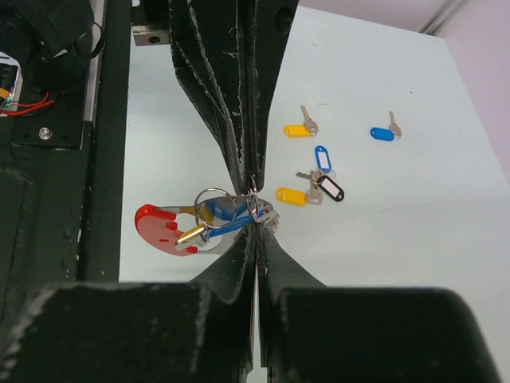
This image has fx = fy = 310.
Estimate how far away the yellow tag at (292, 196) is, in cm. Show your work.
Physical span: about 4.5 cm
Edge pixels: (275, 193), (306, 199)
Apparent span = sqrt((306 - 275)^2 + (199 - 193)^2) = 32 px
Depth = focal length * physical span / apparent span = 310 * 4.5 / 32 = 43.6 cm
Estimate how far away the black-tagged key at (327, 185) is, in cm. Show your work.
Physical span: about 4.8 cm
Edge pixels: (319, 177), (342, 199)
Apparent span = sqrt((342 - 319)^2 + (199 - 177)^2) = 32 px
Depth = focal length * physical span / apparent span = 310 * 4.8 / 32 = 46.5 cm
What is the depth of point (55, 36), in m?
0.304
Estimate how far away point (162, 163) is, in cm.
40.7
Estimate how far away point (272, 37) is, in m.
0.124
